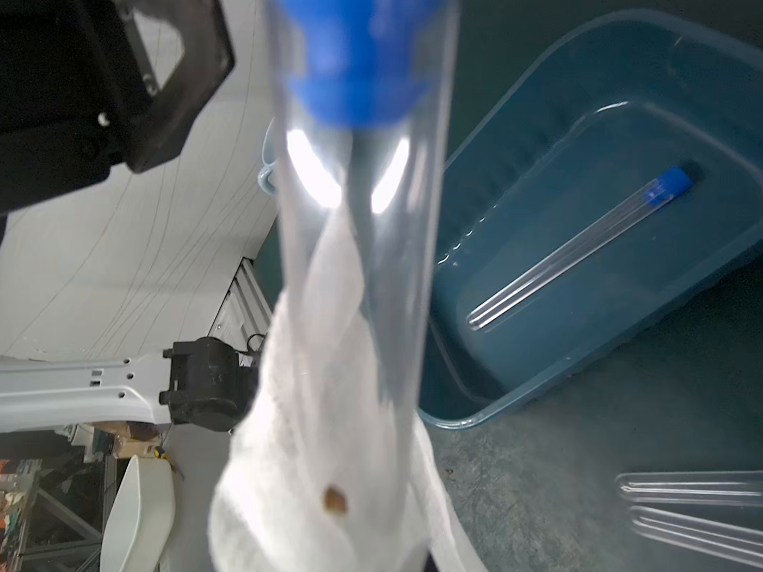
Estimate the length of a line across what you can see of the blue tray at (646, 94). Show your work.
Physical size ≈ 16.5 cm
Edges: (513, 86), (663, 315)
Size in pixels = √((663 - 513)² + (315 - 86)²) = 274 px
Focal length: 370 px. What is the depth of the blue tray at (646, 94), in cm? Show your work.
Distance = focal length · physical size / size in pixels = 370 · 16.5 / 274 = 22.3 cm
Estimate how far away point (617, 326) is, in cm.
17.7
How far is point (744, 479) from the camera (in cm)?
17.8
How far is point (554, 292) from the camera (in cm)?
26.3
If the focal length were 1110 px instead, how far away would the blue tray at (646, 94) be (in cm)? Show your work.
Distance = focal length · physical size / size in pixels = 1110 · 16.5 / 274 = 66.8 cm
